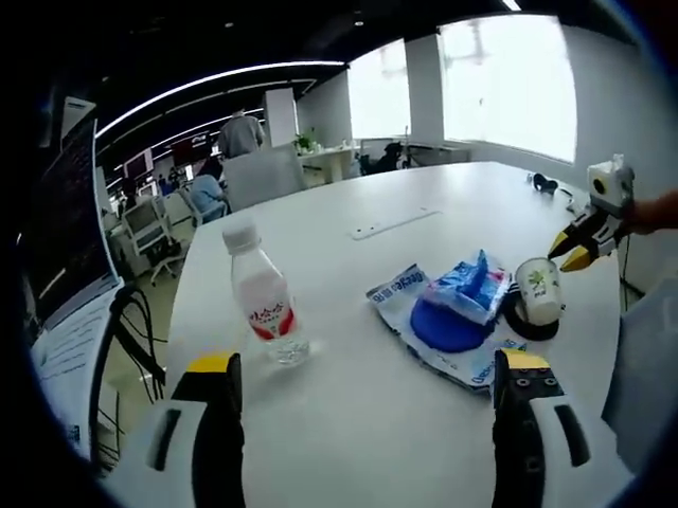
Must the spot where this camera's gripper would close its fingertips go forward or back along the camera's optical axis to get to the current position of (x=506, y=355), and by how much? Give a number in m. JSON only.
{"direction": "back", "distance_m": 0.038}

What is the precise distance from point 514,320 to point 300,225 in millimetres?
562

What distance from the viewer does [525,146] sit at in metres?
1.670

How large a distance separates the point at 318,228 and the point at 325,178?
4.158m

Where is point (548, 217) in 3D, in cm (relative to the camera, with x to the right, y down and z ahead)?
(65.1, -15.0, 56.5)

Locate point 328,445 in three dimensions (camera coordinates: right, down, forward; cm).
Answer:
(-3.1, 17.8, 16.1)

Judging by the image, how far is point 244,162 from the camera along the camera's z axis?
1.013 m

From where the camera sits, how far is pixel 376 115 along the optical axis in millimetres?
3323

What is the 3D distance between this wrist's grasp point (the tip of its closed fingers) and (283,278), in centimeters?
10.9

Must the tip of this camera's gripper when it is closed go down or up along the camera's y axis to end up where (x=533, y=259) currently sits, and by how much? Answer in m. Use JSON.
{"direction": "up", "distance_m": 0.052}

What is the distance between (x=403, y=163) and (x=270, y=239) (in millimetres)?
2744

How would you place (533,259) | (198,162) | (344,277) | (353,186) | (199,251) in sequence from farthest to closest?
(198,162) > (353,186) > (199,251) > (344,277) > (533,259)

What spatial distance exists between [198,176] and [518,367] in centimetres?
273.8

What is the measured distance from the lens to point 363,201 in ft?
2.454

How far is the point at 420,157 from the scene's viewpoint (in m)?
2.670

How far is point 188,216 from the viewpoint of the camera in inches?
149.03

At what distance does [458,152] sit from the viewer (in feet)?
7.304

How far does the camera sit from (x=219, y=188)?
195.7 cm

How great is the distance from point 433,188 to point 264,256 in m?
0.810

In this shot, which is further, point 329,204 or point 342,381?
point 329,204

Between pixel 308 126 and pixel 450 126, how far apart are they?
431.7 cm

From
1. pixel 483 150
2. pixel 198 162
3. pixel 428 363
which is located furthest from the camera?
pixel 198 162

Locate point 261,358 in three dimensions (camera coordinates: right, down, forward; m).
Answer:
(-0.131, 0.129, 0.255)

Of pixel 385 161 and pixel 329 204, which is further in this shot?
pixel 385 161

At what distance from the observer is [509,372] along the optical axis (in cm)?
7.2

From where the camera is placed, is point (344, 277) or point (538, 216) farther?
point (538, 216)

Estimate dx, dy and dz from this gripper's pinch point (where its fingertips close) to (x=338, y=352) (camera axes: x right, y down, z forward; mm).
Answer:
(-25, 64, 136)
